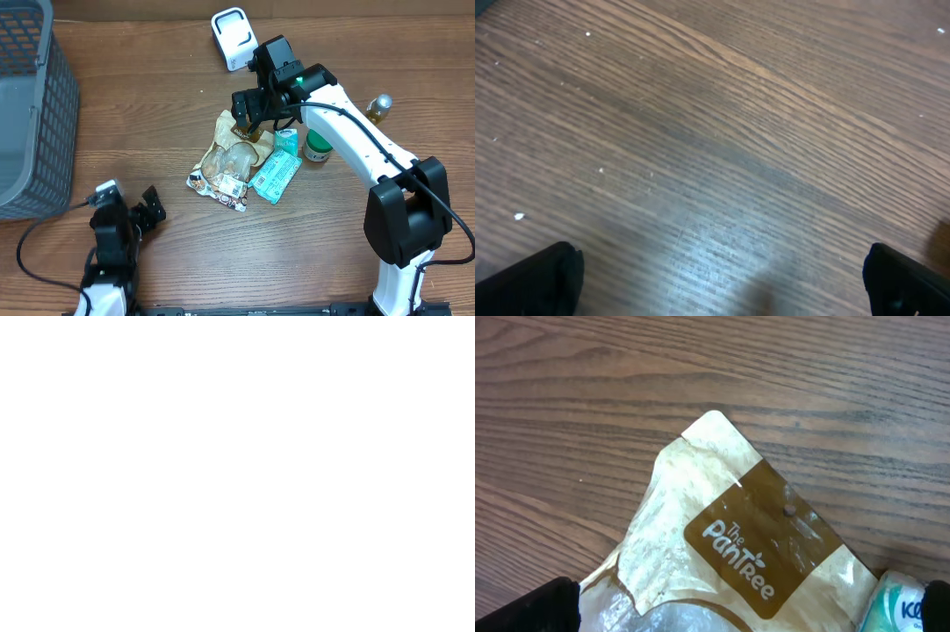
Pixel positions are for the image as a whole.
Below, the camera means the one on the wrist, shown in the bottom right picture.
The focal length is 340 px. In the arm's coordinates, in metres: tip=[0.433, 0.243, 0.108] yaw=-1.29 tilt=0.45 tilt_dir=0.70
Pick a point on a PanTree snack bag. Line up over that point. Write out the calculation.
PanTree snack bag: at (740, 551)
Where the gripper would land: (795, 528)
Offset right in the image ~ -0.028 m
Offset up in the image ~ -0.011 m
Image right, in the arm's axes = (cos(yaw), sin(yaw)) = (cos(-1.29), sin(-1.29)) = (0.277, -0.961)
Image up, in the arm's axes = (-sin(yaw), cos(yaw)) = (0.961, 0.277)
Move = offset right * image right + offset up * image up = -0.028 * (0.277, -0.961) + (-0.011) * (0.961, 0.277) = (-0.018, 0.024) m
Target = tip + move = (0.433, 0.243) + (-0.018, 0.024) = (0.415, 0.267) m
Distance to move = sqrt((-0.018)**2 + 0.024**2) = 0.030 m
Already lined up (within 0.02 m)? 0.030 >= 0.02, so no
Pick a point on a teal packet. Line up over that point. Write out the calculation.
Teal packet: at (895, 620)
Where the gripper would land: (795, 528)
Offset right in the image ~ 0.053 m
Offset up in the image ~ -0.040 m
Image right, in the arm's axes = (cos(yaw), sin(yaw)) = (cos(-1.29), sin(-1.29)) = (0.277, -0.961)
Image up, in the arm's axes = (-sin(yaw), cos(yaw)) = (0.961, 0.277)
Move = offset right * image right + offset up * image up = 0.053 * (0.277, -0.961) + (-0.040) * (0.961, 0.277) = (-0.024, -0.062) m
Target = tip + move = (0.433, 0.243) + (-0.024, -0.062) = (0.409, 0.181) m
Distance to move = sqrt((-0.024)**2 + (-0.062)**2) = 0.066 m
Already lined up (within 0.02 m)? 0.066 >= 0.02, so no
